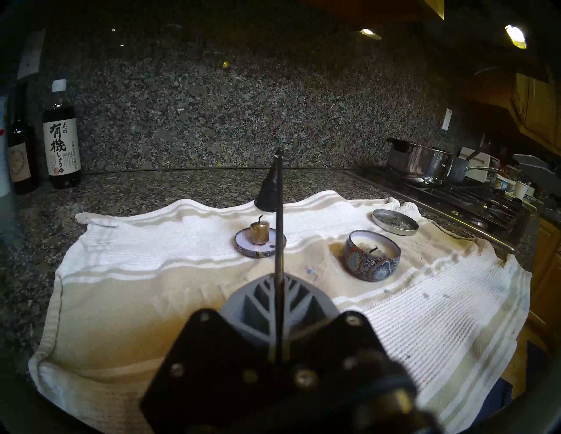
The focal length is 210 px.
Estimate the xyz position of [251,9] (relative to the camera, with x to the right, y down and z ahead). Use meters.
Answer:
(-0.066, -0.483, 0.415)

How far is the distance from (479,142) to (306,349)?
205.2 centimetres

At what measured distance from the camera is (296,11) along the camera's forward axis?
460mm

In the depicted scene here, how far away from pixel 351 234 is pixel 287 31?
0.547 m

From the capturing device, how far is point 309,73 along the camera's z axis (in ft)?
1.825

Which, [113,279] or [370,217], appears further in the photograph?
[370,217]

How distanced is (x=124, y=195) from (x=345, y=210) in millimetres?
394

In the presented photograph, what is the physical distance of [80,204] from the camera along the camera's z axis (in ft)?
0.964

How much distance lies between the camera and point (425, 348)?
14.7cm

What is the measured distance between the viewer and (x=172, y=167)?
50.1 centimetres

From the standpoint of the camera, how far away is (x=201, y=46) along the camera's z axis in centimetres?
41.3

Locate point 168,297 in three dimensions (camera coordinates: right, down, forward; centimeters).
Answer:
(-9.1, 6.7, 16.7)

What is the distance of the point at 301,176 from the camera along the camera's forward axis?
0.594 metres

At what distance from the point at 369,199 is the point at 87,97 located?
662mm

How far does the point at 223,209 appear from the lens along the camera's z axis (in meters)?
0.330

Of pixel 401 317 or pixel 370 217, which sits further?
pixel 370 217

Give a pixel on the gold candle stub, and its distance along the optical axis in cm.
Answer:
(260, 232), 24.3 cm

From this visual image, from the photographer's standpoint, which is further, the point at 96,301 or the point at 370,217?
the point at 370,217
